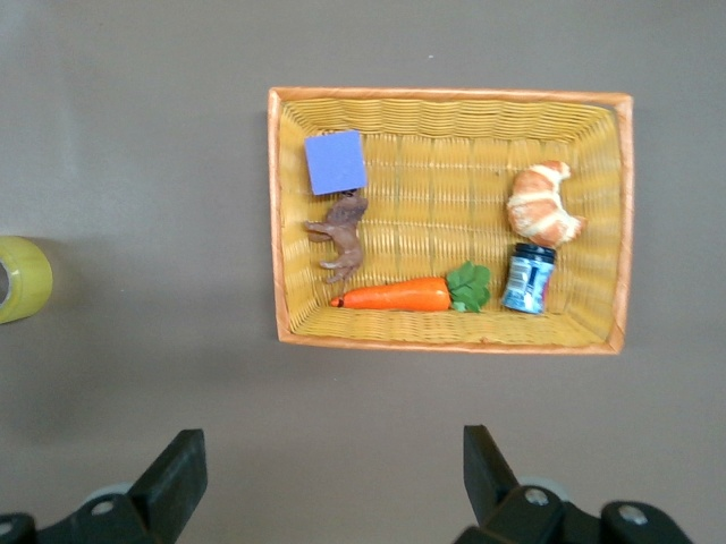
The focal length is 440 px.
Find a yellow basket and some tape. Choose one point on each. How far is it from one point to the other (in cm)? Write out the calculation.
Yellow basket: pixel (445, 150), depth ≈ 52.7 cm
Tape: pixel (26, 274), depth ≈ 52.1 cm
Difference in the image plane ≈ 52.4 cm
Depth difference = 52.7 - 52.1 = 0.6 cm
Distance = sqrt(difference in the image plane^2 + depth difference^2) = sqrt(52.4^2 + 0.6^2) = 52.4 cm
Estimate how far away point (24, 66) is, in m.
0.540
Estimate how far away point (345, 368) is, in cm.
55.4
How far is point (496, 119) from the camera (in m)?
0.488
